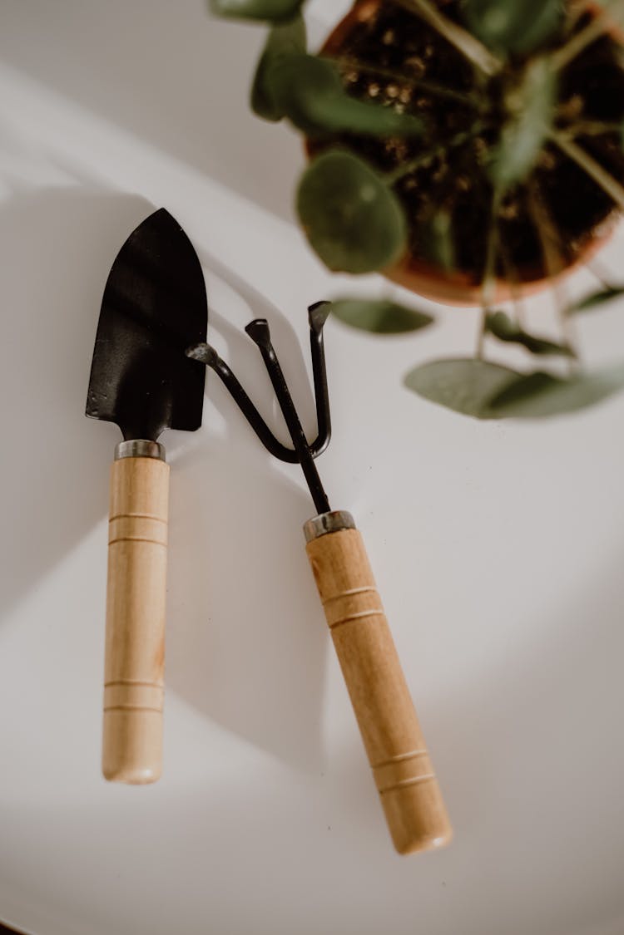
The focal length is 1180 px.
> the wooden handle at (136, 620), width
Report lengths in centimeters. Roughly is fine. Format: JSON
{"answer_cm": 2}
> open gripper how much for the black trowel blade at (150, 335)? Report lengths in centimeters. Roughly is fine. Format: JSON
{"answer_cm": 4}
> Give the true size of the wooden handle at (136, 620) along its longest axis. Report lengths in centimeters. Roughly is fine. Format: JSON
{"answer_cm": 11}
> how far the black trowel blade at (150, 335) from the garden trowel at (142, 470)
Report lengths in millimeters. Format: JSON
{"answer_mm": 53}
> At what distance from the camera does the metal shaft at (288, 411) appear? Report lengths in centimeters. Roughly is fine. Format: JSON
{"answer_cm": 43}
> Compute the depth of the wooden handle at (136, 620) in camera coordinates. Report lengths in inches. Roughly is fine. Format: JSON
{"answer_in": 16}
